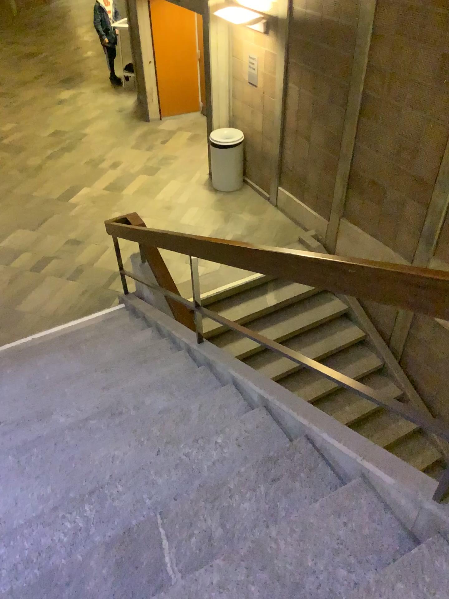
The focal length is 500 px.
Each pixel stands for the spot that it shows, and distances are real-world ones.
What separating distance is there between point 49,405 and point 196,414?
3.61 feet

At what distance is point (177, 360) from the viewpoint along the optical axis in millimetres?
3309

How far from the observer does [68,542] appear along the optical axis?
6.32 feet

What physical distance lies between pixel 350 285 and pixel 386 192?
138 inches

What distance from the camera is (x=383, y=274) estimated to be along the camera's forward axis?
1411mm

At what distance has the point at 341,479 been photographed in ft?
6.34

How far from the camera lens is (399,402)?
5.22 feet

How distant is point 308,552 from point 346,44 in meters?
4.33

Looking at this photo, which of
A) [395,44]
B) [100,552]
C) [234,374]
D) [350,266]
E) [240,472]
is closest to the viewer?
[350,266]

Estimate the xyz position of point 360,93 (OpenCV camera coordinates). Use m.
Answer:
(1.25, -1.83, 4.55)

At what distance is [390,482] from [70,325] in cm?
367

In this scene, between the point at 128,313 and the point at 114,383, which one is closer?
the point at 114,383

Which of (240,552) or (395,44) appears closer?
(240,552)

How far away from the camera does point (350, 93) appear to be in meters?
4.68

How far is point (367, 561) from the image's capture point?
159 centimetres

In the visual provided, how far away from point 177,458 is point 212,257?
0.95m

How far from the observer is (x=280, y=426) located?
2252 mm

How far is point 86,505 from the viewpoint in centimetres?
209

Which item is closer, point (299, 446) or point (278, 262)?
point (278, 262)

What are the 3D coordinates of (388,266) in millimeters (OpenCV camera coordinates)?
(466, -75, 1404)

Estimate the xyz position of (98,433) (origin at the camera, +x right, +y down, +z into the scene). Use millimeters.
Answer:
(-672, 749, 2660)

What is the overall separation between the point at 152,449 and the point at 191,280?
0.98 metres

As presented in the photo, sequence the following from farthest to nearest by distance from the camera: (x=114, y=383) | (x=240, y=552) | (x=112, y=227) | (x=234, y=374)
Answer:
(x=112, y=227) > (x=114, y=383) > (x=234, y=374) > (x=240, y=552)
